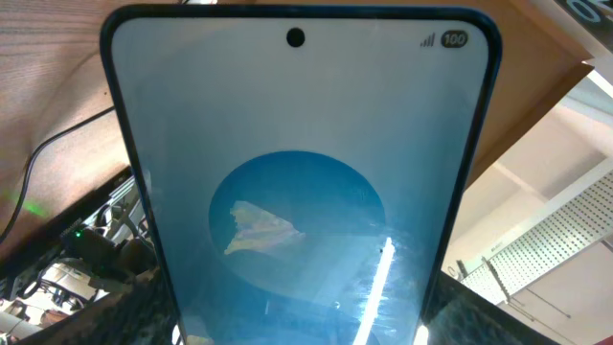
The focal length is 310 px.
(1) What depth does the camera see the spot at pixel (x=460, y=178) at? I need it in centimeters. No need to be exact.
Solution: 8 cm.
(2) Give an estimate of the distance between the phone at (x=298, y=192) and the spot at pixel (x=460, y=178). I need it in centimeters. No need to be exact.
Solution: 4 cm.
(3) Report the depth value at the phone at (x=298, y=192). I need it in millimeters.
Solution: 78 mm.
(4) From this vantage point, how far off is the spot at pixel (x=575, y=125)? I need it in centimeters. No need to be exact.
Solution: 209 cm.
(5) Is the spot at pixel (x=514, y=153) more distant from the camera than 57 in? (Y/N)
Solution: Y.
